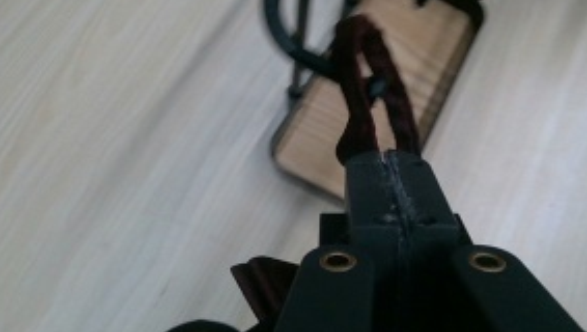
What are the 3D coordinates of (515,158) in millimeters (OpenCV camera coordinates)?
(176, -6, 340)

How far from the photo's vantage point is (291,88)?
0.32 metres

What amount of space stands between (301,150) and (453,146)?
0.12 metres

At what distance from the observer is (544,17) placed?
1.225ft

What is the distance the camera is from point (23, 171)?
0.34 metres

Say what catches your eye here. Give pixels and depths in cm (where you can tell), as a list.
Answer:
- dark red strap [374,84]
- black wire rack [289,9]
- light wood table [92,119]: 35.3 cm

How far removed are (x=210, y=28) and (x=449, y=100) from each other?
0.665 feet

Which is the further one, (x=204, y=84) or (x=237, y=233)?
(x=204, y=84)

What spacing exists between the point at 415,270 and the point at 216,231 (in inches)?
10.29

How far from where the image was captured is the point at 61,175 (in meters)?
0.34

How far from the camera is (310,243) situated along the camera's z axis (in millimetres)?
326

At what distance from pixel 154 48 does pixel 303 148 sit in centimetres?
14.6

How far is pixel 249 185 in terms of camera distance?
33.8 centimetres

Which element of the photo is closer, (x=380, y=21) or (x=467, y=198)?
(x=467, y=198)

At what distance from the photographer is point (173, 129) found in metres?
0.35

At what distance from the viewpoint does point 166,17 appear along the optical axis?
0.38 metres

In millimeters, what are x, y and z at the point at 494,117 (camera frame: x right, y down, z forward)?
(164, -40, 350)
